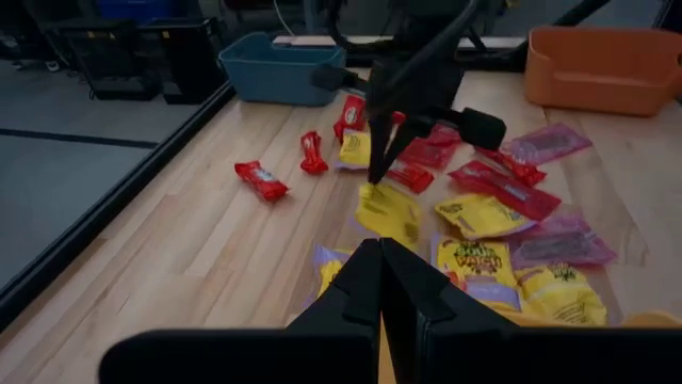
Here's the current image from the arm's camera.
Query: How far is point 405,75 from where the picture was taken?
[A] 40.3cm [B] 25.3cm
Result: B
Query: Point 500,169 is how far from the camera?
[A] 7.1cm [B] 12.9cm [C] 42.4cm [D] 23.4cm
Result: C
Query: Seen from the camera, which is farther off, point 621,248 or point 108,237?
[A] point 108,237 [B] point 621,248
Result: A
